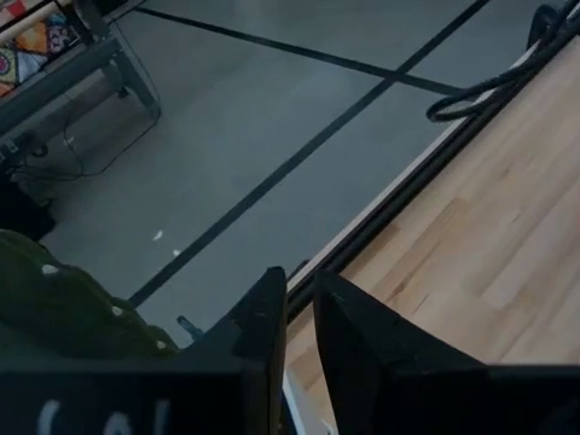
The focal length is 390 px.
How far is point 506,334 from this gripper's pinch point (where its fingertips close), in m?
0.345

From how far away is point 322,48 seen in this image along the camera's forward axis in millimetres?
2551

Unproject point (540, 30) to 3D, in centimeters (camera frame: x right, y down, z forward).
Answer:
(39.4, -29.4, 63.3)

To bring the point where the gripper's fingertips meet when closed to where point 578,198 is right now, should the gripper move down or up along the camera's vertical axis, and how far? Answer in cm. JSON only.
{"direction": "up", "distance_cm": 4.1}

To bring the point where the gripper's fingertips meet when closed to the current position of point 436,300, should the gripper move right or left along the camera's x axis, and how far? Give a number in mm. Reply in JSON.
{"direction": "right", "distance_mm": 149}

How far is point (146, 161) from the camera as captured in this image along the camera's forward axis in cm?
224.9

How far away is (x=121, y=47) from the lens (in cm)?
221.9

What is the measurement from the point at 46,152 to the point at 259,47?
1.663 metres

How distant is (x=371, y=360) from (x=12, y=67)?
4.522m

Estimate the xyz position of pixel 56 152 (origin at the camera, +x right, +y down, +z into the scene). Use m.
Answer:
(-1.597, -0.442, 2.579)

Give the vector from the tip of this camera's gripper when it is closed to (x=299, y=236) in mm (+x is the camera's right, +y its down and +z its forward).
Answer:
(30, 56, 1486)

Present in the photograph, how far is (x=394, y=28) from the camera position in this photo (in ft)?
8.073

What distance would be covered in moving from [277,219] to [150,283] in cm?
60.9

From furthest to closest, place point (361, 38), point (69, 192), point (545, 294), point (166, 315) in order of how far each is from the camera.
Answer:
point (361, 38)
point (69, 192)
point (166, 315)
point (545, 294)

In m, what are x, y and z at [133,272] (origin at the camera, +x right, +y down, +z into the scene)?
(-0.701, 0.246, 1.711)

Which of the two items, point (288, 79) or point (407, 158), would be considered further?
point (288, 79)

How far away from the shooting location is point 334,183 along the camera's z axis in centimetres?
173.6

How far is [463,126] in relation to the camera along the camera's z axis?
547 millimetres

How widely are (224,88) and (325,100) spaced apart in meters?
0.779

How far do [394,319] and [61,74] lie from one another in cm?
244.0

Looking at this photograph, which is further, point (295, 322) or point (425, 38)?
point (425, 38)

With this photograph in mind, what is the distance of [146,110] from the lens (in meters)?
2.628

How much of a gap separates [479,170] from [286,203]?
1.250 metres

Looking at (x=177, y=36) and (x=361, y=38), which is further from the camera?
(x=177, y=36)

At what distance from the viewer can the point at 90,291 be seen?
15.8 cm

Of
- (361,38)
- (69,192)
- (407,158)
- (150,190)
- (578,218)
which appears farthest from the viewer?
(361,38)

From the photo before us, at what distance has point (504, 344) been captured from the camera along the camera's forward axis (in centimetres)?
37.1
